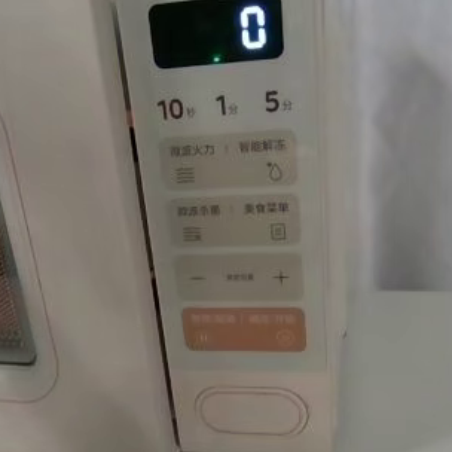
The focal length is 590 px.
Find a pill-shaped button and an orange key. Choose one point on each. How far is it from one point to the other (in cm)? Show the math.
Pill-shaped button: at (252, 412), depth: about 29.5 cm
Orange key: at (246, 329), depth: about 27.6 cm
Gap across the image: about 4.3 cm
Depth gap = 29.5 - 27.6 = 1.9 cm
Distance = sqrt(gap across the image^2 + depth gap^2) = sqrt(4.3^2 + 1.9^2) = 4.7 cm
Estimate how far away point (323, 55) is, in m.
0.226
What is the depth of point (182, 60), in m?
0.234
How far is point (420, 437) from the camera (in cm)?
33.0
